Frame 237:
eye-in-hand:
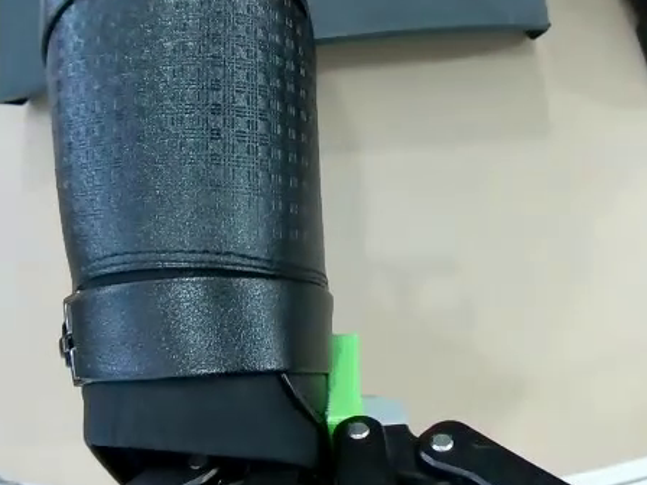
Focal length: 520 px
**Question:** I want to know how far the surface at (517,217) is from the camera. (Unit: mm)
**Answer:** Approximately 368 millimeters

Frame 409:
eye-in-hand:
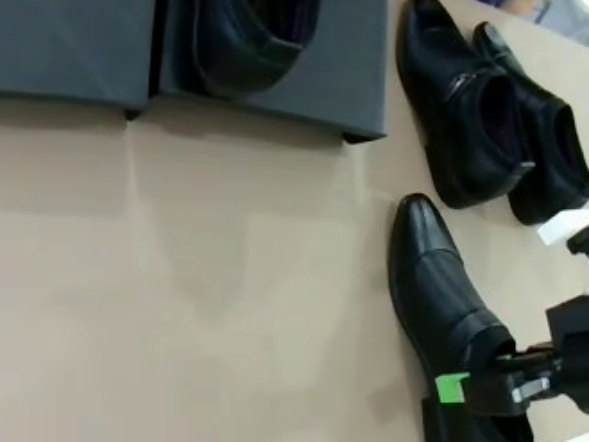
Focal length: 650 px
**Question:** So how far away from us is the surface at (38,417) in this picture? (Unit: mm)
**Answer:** Approximately 411 millimeters

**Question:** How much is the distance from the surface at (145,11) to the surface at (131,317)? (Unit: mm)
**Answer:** Approximately 230 millimeters

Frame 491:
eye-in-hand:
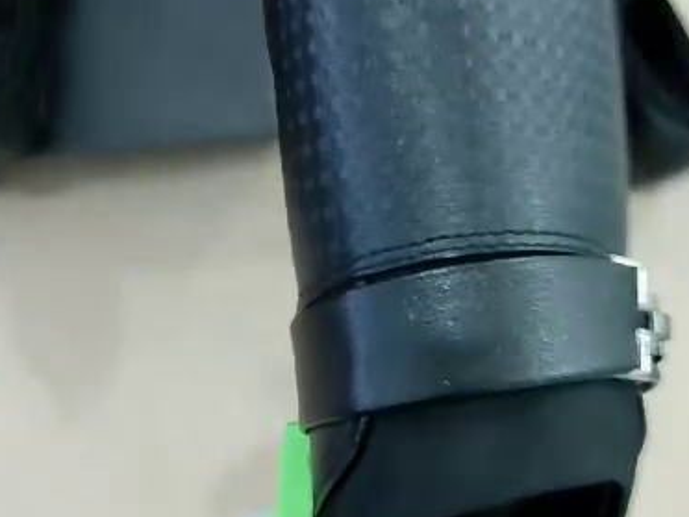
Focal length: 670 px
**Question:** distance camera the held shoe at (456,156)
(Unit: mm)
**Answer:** Approximately 100 millimeters

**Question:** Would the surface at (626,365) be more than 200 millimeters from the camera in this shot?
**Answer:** Nope

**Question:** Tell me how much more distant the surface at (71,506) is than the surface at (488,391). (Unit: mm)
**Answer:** Approximately 297 millimeters

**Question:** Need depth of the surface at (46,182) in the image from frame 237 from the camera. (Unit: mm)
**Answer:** Approximately 422 millimeters

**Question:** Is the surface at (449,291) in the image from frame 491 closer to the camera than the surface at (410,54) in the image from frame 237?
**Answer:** Yep

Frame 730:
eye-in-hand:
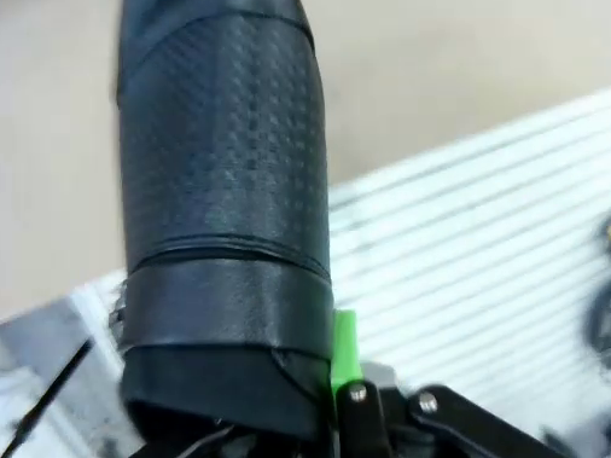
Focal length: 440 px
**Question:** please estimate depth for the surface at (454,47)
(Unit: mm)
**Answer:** Approximately 341 millimeters

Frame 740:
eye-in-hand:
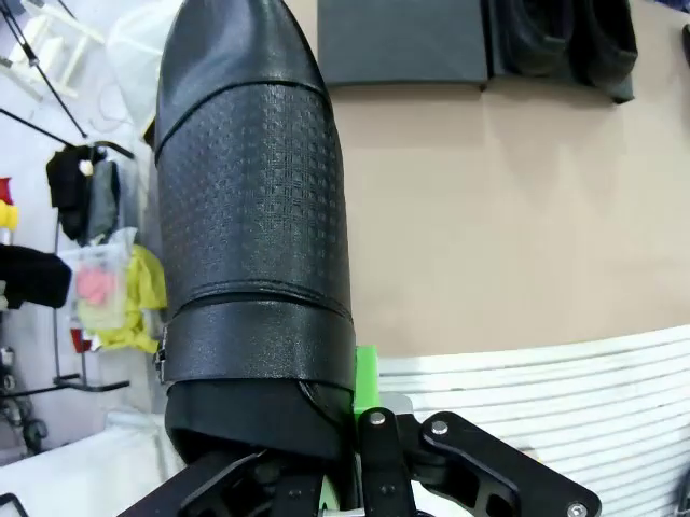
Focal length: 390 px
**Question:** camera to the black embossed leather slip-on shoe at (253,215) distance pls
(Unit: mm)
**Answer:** Approximately 112 millimeters

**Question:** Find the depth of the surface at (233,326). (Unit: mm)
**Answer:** Approximately 103 millimeters

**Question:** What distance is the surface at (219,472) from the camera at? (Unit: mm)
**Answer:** Approximately 90 millimeters

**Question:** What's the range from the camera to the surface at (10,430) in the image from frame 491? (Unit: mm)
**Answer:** Approximately 399 millimeters

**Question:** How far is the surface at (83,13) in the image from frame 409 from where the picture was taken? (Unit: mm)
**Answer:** Approximately 437 millimeters

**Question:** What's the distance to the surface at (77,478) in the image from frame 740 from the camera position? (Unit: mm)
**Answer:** Approximately 923 millimeters

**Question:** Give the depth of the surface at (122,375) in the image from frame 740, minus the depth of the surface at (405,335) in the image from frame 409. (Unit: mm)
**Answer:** 898 millimeters

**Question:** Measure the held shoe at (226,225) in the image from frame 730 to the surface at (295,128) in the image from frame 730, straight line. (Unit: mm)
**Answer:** Approximately 36 millimeters

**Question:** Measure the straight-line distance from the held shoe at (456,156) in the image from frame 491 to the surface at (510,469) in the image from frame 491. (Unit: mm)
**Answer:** Approximately 48 millimeters

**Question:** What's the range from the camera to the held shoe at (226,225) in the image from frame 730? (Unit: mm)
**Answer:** Approximately 109 millimeters

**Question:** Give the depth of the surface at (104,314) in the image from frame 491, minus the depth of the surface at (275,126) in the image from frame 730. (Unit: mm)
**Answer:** 303 millimeters

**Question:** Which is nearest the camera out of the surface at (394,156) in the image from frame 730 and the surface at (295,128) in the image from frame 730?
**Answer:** The surface at (295,128) in the image from frame 730

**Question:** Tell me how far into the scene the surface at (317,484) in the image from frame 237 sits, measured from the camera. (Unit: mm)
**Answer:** Approximately 110 millimeters

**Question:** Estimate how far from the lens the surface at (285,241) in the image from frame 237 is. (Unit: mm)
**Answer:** Approximately 114 millimeters

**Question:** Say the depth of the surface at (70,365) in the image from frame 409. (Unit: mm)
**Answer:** Approximately 436 millimeters

